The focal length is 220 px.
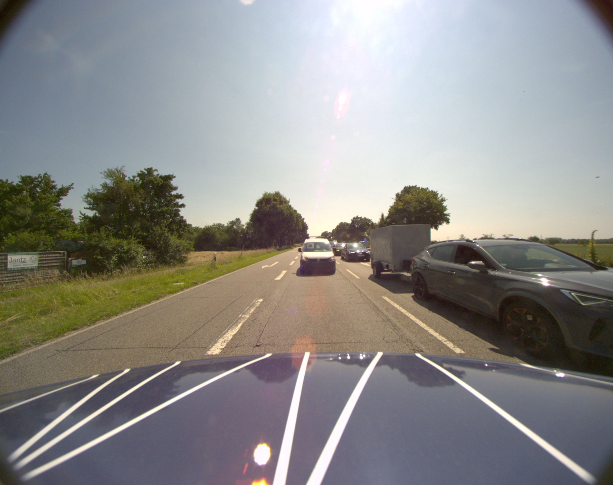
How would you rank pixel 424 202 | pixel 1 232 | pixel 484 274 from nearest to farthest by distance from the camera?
pixel 484 274, pixel 1 232, pixel 424 202

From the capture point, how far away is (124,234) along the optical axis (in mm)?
19551

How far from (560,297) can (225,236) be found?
7653 centimetres

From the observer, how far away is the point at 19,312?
5.38 metres

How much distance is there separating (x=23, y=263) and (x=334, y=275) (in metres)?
15.7

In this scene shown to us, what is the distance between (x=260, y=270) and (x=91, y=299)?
7.37 m

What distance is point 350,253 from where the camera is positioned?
16575 mm

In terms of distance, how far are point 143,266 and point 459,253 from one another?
2125 cm

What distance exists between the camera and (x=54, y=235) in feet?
66.1

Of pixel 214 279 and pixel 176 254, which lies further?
pixel 176 254

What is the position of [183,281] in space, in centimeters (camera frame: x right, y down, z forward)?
(-545, 161, 947)

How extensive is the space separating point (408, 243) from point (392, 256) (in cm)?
75

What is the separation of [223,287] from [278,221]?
38795mm

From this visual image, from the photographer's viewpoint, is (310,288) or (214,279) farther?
(214,279)

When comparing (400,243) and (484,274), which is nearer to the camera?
(484,274)

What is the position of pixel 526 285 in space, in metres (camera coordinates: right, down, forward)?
(2.98, 0.56, 2.94)

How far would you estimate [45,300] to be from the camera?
5.81 metres

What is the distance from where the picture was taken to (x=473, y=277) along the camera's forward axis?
12.0 feet

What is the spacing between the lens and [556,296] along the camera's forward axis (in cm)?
258

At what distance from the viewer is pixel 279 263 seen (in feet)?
57.2

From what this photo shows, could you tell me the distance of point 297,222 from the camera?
5733 centimetres

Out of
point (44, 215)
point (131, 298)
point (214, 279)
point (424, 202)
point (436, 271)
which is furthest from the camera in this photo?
point (424, 202)

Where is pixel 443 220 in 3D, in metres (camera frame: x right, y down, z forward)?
(22.48, -3.99, 35.69)
